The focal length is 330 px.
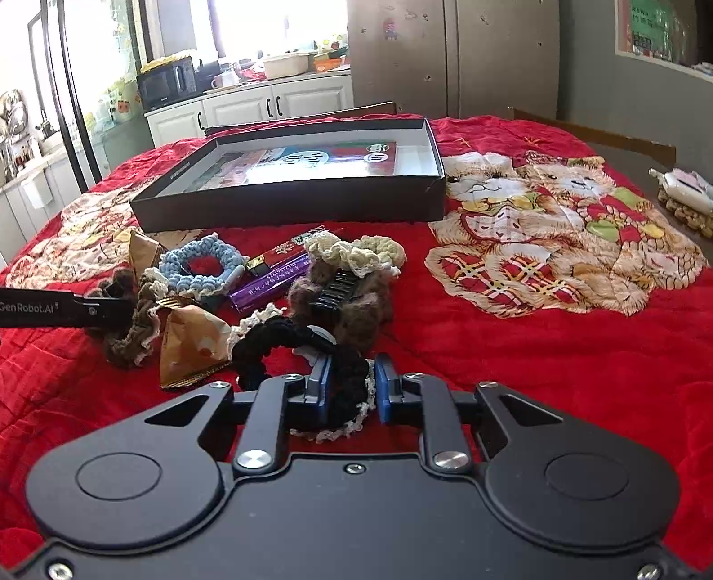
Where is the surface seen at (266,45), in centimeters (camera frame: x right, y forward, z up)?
(-59.1, 170.9, 159.8)

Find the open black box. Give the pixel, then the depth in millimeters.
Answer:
[289,208], 278 millimeters

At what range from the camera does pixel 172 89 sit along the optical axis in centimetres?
152.3

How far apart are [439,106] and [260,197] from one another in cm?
123.4

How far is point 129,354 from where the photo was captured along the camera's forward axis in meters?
0.163

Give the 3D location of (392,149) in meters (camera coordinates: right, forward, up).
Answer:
(0.046, 0.398, 0.178)

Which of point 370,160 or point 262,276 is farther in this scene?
point 370,160

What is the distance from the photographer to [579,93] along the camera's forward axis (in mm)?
984

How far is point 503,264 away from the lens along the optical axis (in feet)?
0.721

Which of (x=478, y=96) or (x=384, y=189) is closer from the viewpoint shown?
(x=384, y=189)

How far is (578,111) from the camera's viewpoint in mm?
1034

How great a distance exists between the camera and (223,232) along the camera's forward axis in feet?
0.960

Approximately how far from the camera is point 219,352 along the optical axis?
6.66 inches

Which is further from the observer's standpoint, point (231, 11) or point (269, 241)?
point (231, 11)

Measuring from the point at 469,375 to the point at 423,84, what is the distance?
4.414 ft

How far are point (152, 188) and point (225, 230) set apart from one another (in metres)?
0.135

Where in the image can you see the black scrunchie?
(289,339)

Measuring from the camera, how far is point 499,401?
0.077 m

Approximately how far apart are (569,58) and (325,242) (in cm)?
156.0
